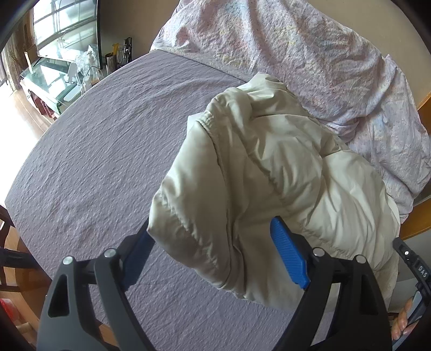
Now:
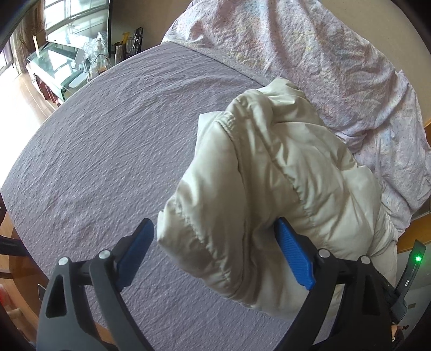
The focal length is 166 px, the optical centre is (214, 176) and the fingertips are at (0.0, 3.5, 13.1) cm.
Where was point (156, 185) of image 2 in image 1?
[150, 185]
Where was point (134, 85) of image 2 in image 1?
[125, 94]
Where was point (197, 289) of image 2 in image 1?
[196, 283]
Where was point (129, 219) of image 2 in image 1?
[127, 219]
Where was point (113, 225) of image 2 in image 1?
[112, 225]
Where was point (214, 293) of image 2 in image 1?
[212, 287]
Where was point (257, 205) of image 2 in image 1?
[237, 196]
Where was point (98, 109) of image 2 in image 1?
[93, 119]
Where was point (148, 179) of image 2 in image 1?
[142, 180]
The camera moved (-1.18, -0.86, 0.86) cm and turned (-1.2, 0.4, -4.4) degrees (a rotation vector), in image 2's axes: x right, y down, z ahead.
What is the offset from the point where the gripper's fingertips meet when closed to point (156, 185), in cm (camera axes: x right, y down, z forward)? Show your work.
In image 1: (150, 185)
Lens distortion: small
Without the rotation = (150, 185) rotated by (1.2, -0.4, 4.4) degrees = (148, 177)
Shift in x = 148 - 156 = -8 px, too small to triangulate
Estimated depth ≈ 16.9 cm
Right of the camera ≈ -6.2 cm
Down from the camera ≈ 1.0 cm
Offset = (right, down, depth) - fingertips = (-6.2, 1.0, 16.9) - (0.0, 3.5, 13.1) = (-6.2, -2.5, 3.8) cm
Between the fingers? no
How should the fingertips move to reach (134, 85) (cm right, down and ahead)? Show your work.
In image 1: (125, 94)
Lens distortion: too large to triangulate
Estimated depth ≈ 20.7 cm
Right of the camera ≈ -12.3 cm
Down from the camera ≈ -14.1 cm
Offset = (right, down, depth) - fingertips = (-12.3, -14.1, 20.7) - (0.0, 3.5, 13.1) = (-12.3, -17.6, 7.6) cm
Between the fingers? no
